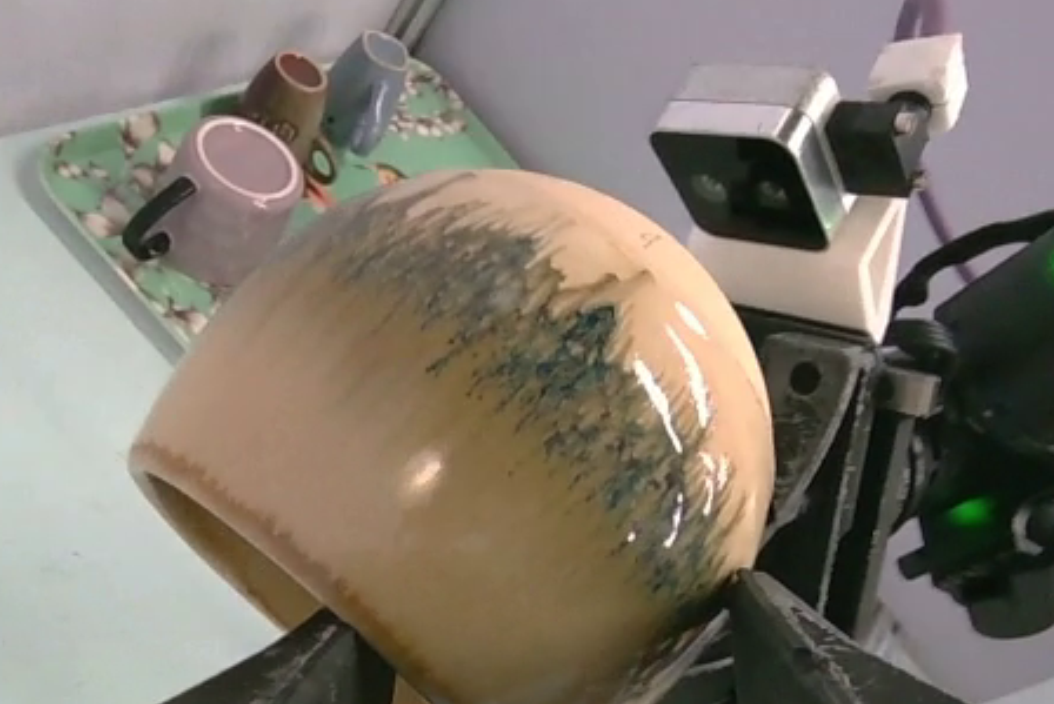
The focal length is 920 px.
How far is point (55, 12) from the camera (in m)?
0.584
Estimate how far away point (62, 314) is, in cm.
59.1
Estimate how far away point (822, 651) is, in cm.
10.4
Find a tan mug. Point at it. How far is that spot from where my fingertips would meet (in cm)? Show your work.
Where the fingertips would meet: pixel (563, 587), depth ≈ 14.9 cm
Tan mug: pixel (469, 424), depth ≈ 12.1 cm
Ahead = object depth − fingertip depth = 12.1 − 14.9 = -2.8 cm
Right of the fingertips ≈ -1.2 cm
Down from the fingertips ≈ -2.5 cm
Straight-line distance = √(ahead² + right² + down²) = √((-2.8)² + (-1.2)² + (-2.5)²) = 3.9 cm
